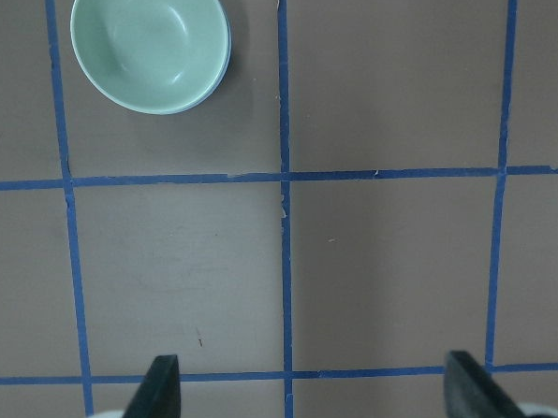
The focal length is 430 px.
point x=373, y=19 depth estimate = 45.9 cm
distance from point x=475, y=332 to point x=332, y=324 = 17.0 cm
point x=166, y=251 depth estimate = 49.6 cm
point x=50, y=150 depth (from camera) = 47.6 cm
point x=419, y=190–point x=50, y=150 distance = 41.3 cm
